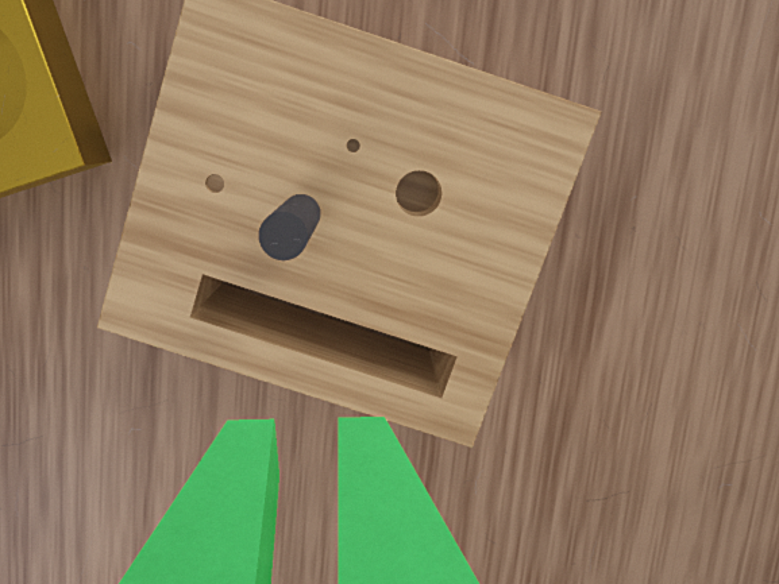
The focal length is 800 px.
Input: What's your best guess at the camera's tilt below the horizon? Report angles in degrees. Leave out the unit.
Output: 78
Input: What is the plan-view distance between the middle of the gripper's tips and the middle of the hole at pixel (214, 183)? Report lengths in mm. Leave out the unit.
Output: 54
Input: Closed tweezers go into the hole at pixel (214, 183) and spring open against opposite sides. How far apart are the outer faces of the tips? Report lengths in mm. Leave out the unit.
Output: 7
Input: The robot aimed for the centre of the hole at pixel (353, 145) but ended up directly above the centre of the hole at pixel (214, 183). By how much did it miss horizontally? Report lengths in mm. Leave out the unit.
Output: 53
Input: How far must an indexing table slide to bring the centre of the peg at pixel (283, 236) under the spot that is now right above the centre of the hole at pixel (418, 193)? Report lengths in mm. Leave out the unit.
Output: 44
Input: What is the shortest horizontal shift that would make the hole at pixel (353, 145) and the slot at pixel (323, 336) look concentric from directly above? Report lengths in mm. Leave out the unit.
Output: 73
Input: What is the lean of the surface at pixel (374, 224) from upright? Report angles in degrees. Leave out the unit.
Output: 90
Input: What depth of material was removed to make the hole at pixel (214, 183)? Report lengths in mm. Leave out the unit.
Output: 3
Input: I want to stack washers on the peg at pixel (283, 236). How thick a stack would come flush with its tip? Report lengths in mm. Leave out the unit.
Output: 62
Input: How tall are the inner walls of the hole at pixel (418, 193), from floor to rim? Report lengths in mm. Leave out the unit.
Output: 16
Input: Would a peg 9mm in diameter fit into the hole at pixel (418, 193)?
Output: Yes.
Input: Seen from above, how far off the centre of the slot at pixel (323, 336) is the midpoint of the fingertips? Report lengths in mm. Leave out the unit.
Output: 35
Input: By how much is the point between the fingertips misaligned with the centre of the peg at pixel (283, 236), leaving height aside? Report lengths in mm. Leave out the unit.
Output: 21
